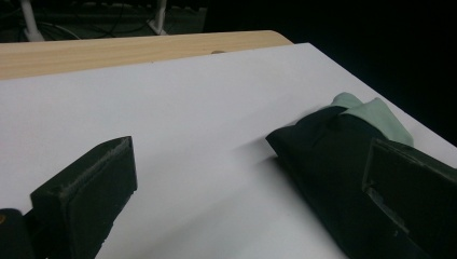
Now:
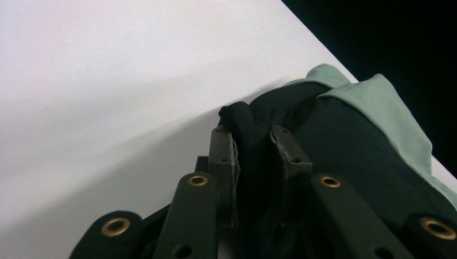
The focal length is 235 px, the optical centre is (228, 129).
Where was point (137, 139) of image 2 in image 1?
[244, 143]
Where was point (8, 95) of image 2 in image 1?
[191, 125]
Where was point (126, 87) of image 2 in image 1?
[233, 119]
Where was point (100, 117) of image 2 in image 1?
[226, 133]
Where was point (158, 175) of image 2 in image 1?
[256, 160]
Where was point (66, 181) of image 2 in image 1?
[220, 160]
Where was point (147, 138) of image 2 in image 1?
[248, 143]
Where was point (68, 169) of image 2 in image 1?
[219, 155]
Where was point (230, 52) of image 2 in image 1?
[284, 94]
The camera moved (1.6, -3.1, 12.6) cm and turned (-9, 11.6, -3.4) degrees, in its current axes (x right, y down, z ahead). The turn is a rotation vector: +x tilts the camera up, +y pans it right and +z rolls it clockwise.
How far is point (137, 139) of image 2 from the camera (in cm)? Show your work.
Same point in image 1: (244, 143)
Lens distortion: small
Without the rotation = (244, 143) rotated by (9, -11.6, 3.4) degrees = (196, 105)
Disparity in x = 196 - 137 = 59 px
Pixels from centre = 196 - 228 = -32 px
Depth = (focal length × move right - pixels from centre × move ahead) / disparity = (235 × 1.6 - (-32) × 12.6) / 59 = (376 - (-403.2)) / 59 = 779.2 / 59 = 13.2 cm
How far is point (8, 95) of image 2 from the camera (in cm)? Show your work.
Same point in image 1: (191, 125)
Lens distortion: small
Without the rotation = (191, 125) rotated by (9, -11.6, 3.4) degrees = (140, 82)
Disparity in x = 140 - 8 = 132 px
Pixels from centre = 140 - 228 = -88 px
Depth = (focal length × move right - pixels from centre × move ahead) / disparity = (235 × 1.6 - (-88) × 12.6) / 132 = (376 - (-1108.8)) / 132 = 1484.8 / 132 = 11.2 cm
